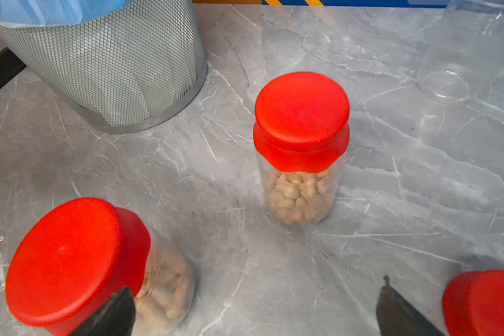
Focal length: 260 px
* **the red lid at (302,105) width estimate:** 59 mm
* **the red lid at (302,105) z-depth:** 176 mm
